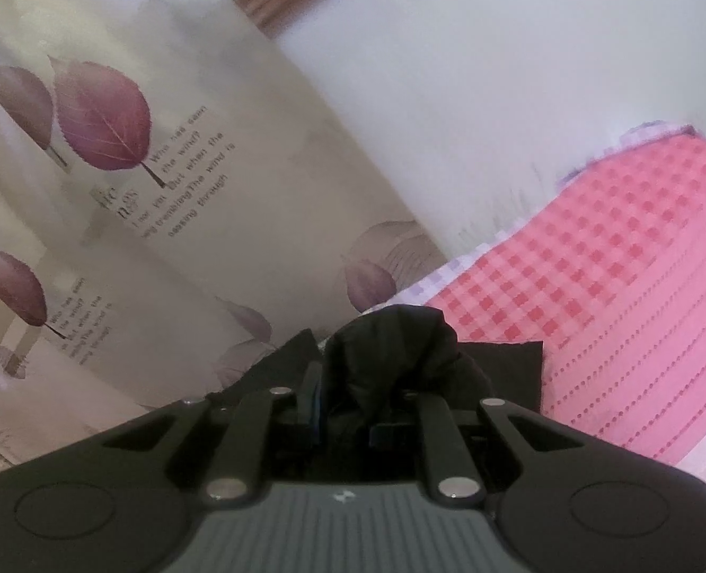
Operator: From where the camera is, is the cloth at (507,365) the more distant one compared to the white wall at (507,84)?
Robot: No
Operator: From where the camera is, is pixel (500,180) the more distant one compared to pixel (581,410)?
Robot: Yes
Operator: Can you tell how far pixel (345,282) is from the camera, in cm? No need to be exact.
Robot: 45
Operator: i need the depth for pixel (15,234)
Use cm. No need to be exact.
Robot: 36
Operator: How far is pixel (15,234) located from pixel (160,287), in cm? No need to be exact.
Robot: 22
Operator: Pixel (232,225) is how far from the camera, in cm? No need to be exact.
Robot: 40
Operator: Give me the range from the camera to pixel (160,287). Use cm. No need to be exact.
Robot: 45
